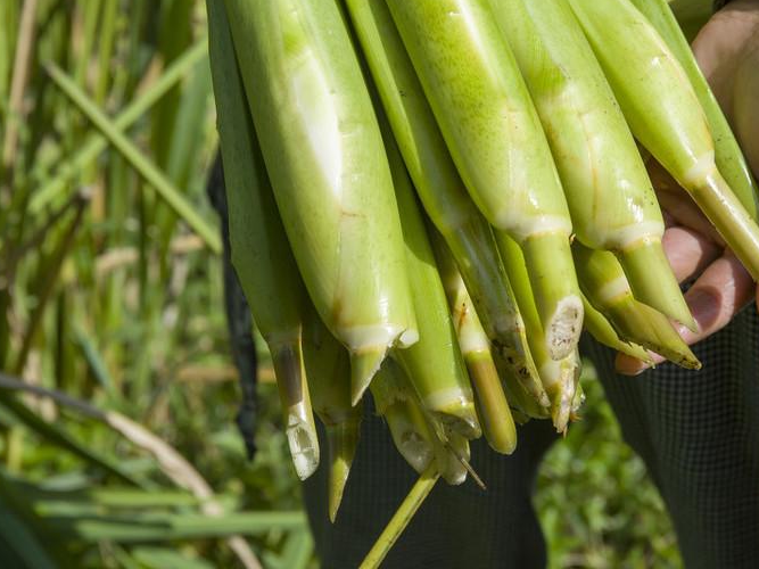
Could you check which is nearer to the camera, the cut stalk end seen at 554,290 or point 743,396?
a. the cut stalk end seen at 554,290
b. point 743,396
a
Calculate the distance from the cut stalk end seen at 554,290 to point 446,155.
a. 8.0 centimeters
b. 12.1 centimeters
a
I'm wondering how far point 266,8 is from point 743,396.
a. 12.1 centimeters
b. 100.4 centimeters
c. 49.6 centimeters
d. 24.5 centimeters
c
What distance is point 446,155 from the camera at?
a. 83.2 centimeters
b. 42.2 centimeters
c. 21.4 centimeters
a
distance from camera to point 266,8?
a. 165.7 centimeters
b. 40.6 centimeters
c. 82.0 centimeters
c
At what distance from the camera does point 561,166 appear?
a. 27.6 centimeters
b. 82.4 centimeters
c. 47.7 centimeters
b
